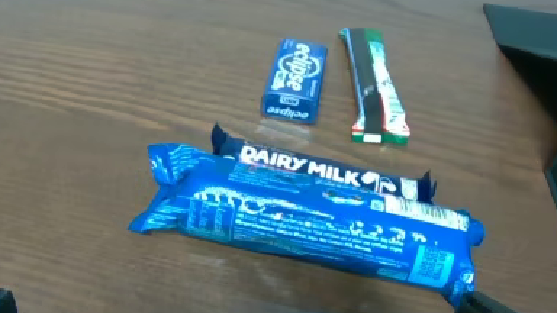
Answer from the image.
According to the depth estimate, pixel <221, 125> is 33.9 cm from the camera.
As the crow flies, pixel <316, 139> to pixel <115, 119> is 14.6 cm.
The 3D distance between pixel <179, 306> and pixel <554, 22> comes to 47.1 cm.
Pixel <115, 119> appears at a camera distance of 33.1 cm.
